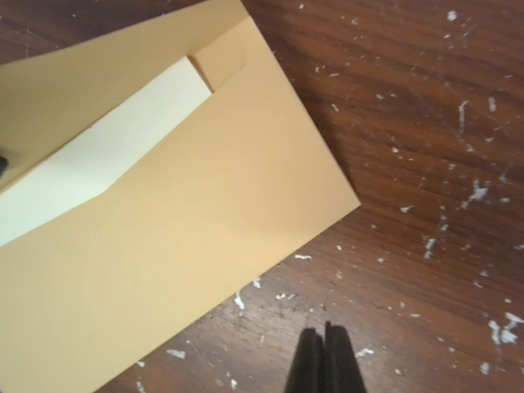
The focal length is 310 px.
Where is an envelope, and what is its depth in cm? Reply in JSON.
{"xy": [56, 300], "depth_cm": 18.4}
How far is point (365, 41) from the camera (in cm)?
19.9
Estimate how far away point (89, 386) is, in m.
0.191
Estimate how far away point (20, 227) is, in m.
0.172
